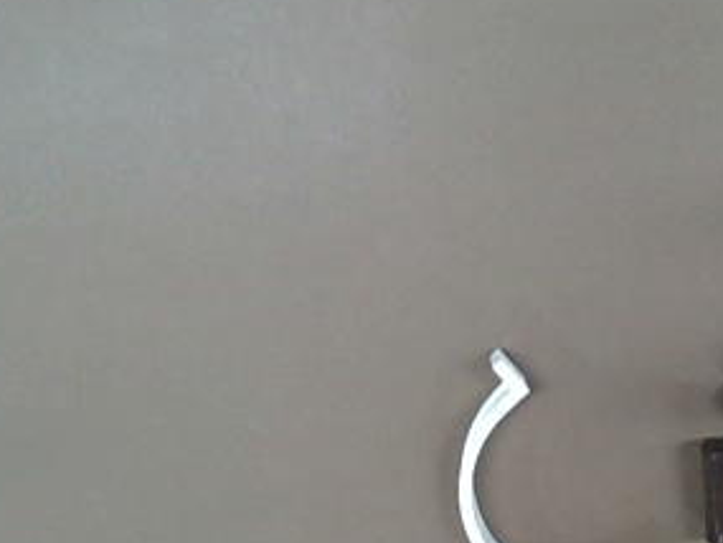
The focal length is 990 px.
| the point at (315, 211) camera range (meters) | 0.578 |
| depth to the point at (54, 315) (meters) | 0.613 |
| the point at (110, 386) depth (from camera) (meters) | 0.614 |
| the point at (638, 270) distance from lens (meters) | 0.552 |
| lens-to-point at (407, 29) distance (meters) | 0.555 |
| camera depth of the point at (374, 21) (meters) | 0.557 |
| the point at (473, 110) depth (meters) | 0.555 |
| 3D dist the point at (110, 386) to the point at (374, 21) (meters) | 0.266 |
